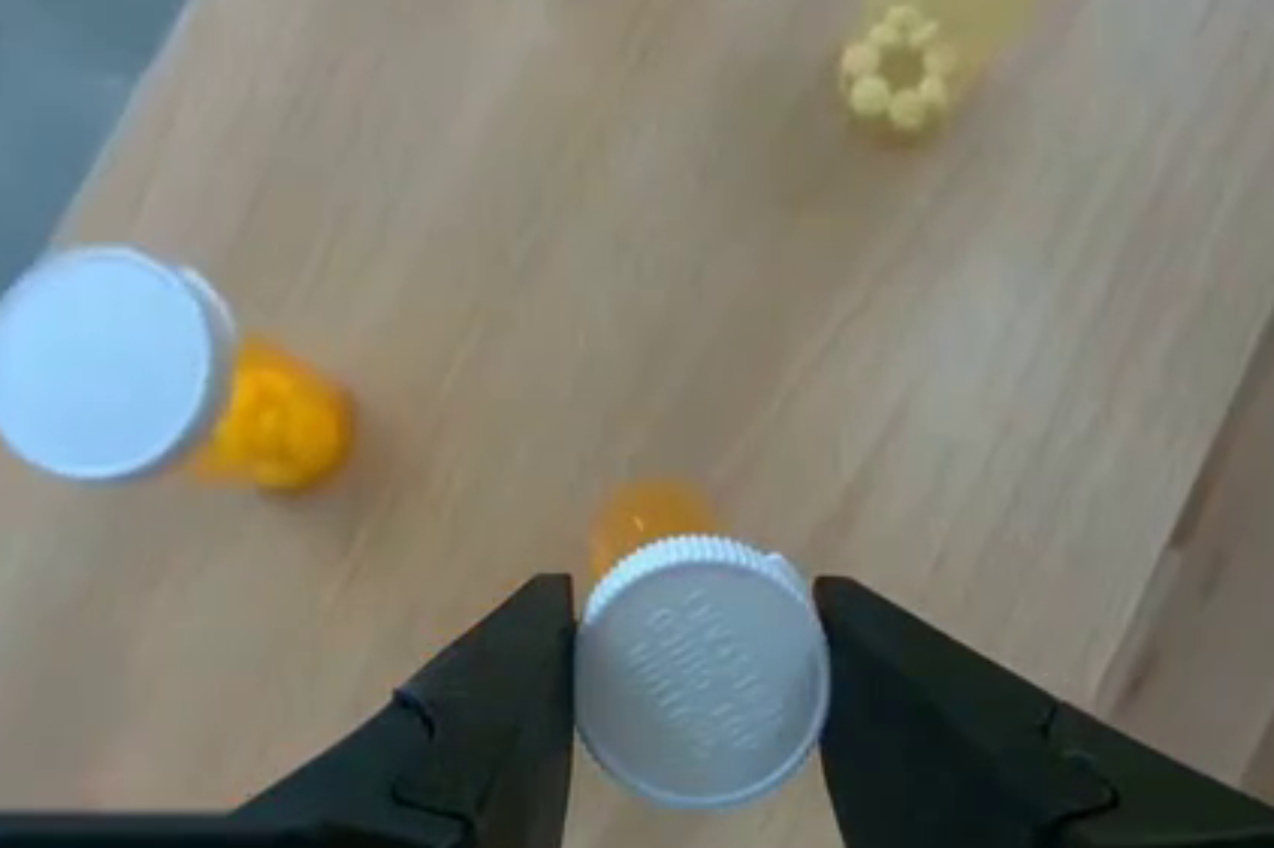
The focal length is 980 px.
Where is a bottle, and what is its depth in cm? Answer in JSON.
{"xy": [125, 381], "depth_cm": 10.7}
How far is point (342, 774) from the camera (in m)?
0.06
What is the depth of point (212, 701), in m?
0.16
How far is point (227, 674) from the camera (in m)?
0.16
